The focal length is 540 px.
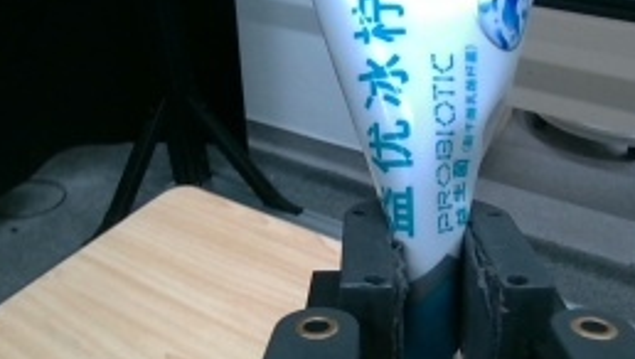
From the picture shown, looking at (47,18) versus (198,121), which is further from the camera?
(198,121)

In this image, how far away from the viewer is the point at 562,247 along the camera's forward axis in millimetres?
1364

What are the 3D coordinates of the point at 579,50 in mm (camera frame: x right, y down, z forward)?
(608, -301, 1196)

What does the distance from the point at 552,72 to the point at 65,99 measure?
127.1 centimetres

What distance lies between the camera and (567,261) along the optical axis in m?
1.32

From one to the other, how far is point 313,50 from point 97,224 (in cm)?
79.7

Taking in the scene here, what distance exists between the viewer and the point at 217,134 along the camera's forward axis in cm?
155.1

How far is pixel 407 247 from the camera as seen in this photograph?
89mm

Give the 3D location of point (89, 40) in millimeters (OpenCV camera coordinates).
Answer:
(-597, -366, 1510)

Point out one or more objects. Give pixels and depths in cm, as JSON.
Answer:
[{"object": "white toothpaste tube", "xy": [422, 87], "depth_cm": 8.1}]

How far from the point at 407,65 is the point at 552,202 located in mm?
1601

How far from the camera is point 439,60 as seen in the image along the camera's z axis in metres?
0.08

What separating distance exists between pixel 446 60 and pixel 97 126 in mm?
1696

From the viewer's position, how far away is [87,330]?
45.2 centimetres

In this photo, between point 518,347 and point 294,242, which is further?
point 294,242

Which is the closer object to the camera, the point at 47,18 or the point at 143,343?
the point at 143,343

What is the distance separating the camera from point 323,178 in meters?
1.74

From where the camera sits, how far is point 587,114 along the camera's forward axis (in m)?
1.25
